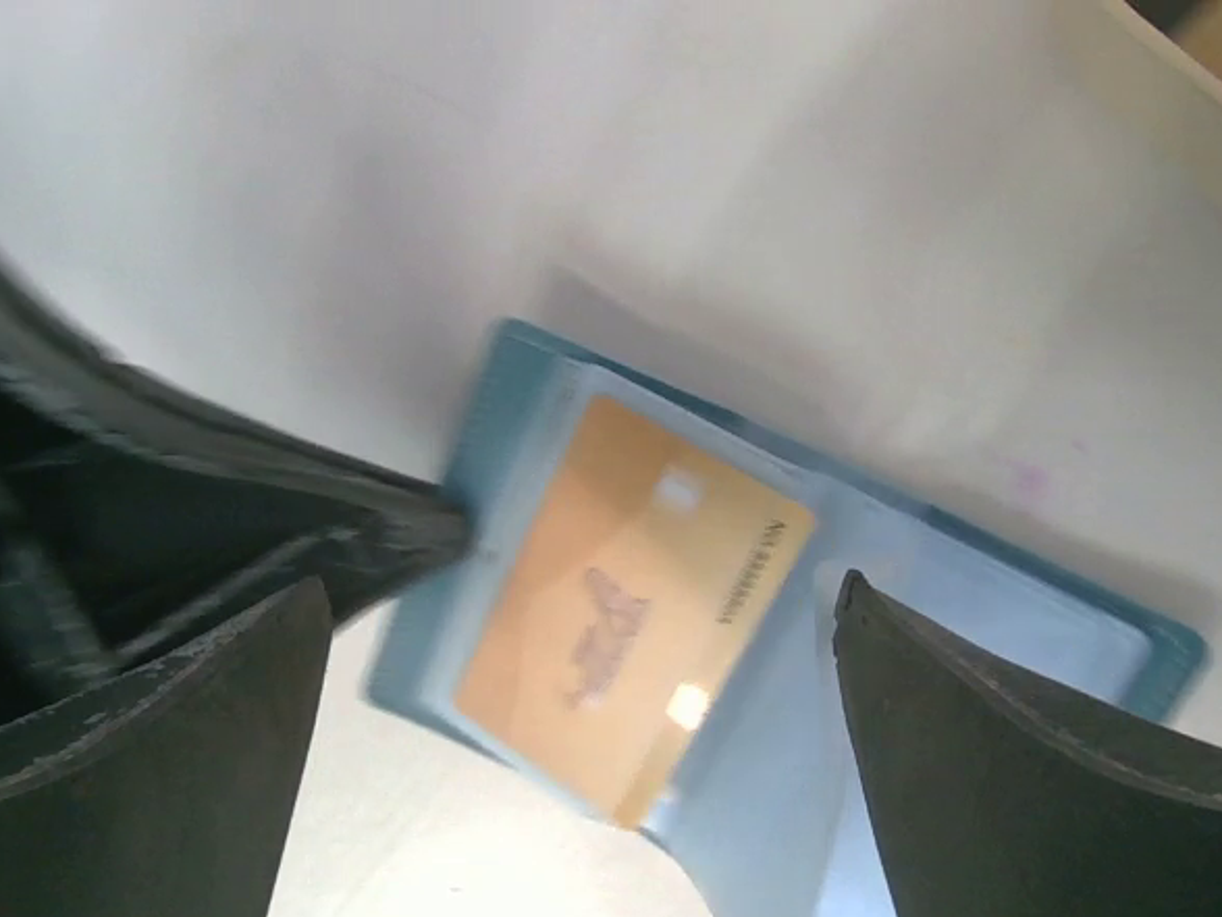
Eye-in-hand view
How wide is the gold credit card, so I know how far to open the claw (m)? A rough figure will do. Answer in JSON.
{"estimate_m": 0.06}
Camera-to-gold credit card range (m)? A rough figure will do. Answer in JSON.
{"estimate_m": 0.20}
